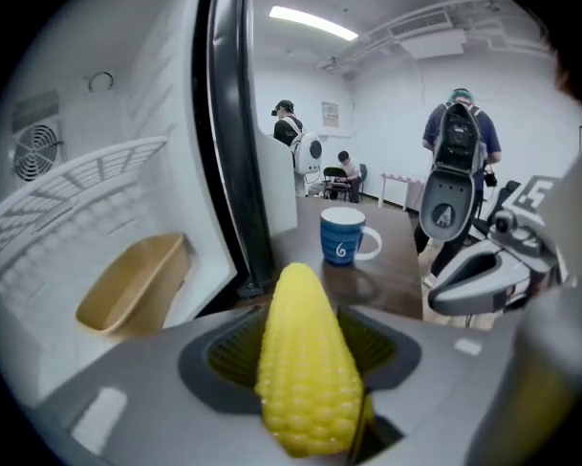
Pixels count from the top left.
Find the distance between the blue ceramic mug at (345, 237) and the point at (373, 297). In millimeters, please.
101 mm
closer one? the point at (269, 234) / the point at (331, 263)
the point at (269, 234)
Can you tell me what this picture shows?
A gripper holds a yellow corn cob beside an open white compartment with a rack and a tan bin, while a blue mug sits on a table and people wearing backpacks stand in the white room behind.
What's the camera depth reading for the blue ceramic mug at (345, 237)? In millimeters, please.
212 mm
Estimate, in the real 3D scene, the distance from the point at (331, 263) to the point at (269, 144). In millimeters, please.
215 mm
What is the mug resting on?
a brown tabletop
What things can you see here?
corn cob, mug, tan bin, white rack, table, people, backpacks, chair
